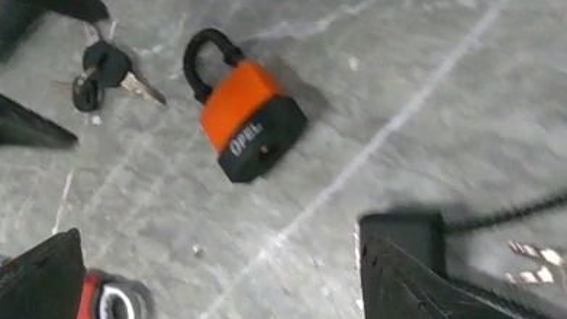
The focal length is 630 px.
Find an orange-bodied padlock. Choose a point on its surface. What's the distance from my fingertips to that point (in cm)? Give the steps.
Where the fingertips would meet: pixel (218, 248), depth ≈ 14.9 cm
Orange-bodied padlock: pixel (255, 121), depth ≈ 28.8 cm
Ahead = object depth − fingertip depth = 28.8 − 14.9 = 13.9 cm
Right of the fingertips ≈ 1.2 cm
Down from the fingertips ≈ -4.1 cm
Straight-line distance = √(ahead² + right² + down²) = √(13.9² + 1.2² + (-4.1)²) = 14.5 cm
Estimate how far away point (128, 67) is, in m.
0.366
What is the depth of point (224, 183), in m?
0.330
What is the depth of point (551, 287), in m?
0.234
